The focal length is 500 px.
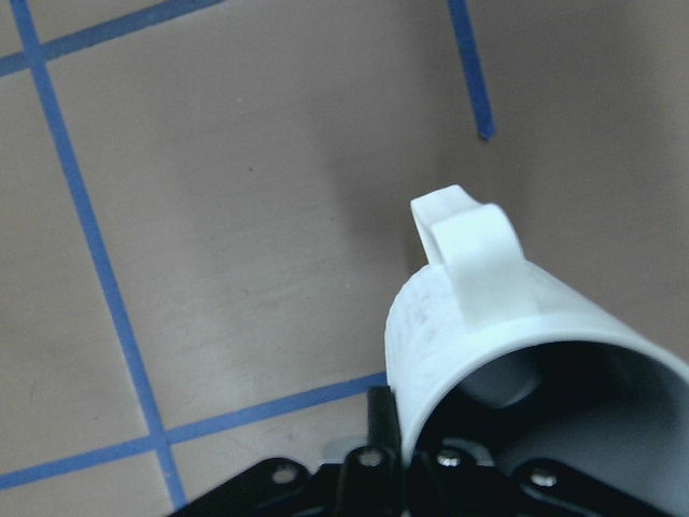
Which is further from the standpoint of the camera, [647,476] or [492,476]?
[647,476]

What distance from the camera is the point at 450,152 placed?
29.3 centimetres

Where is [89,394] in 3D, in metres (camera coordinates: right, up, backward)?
(-0.168, -0.087, -0.320)

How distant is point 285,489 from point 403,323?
91 millimetres

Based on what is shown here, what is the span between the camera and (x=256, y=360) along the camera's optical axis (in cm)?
31.4

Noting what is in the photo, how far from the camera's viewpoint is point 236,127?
0.294 meters

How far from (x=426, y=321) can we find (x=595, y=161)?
18.8 cm

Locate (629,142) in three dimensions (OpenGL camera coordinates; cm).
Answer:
(15.9, 6.7, -28.9)

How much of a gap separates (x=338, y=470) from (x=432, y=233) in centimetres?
7.3

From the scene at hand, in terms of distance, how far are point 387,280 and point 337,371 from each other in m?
0.065

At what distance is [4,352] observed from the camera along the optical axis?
0.318m

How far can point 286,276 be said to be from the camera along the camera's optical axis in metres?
0.306

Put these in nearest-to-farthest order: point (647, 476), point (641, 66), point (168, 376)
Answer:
1. point (647, 476)
2. point (641, 66)
3. point (168, 376)

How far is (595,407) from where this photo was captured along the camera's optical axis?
0.644 ft

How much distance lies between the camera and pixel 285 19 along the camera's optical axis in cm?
28.5

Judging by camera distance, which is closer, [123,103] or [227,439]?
[123,103]

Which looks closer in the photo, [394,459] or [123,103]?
[394,459]

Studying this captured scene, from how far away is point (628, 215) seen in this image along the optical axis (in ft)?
0.968

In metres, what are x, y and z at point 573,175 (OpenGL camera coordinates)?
(0.128, 0.048, -0.293)

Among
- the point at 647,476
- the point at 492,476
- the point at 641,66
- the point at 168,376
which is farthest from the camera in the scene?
the point at 168,376

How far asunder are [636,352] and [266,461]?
0.154 metres

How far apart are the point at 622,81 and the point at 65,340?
36.9 centimetres

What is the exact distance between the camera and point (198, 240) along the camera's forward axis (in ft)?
0.999
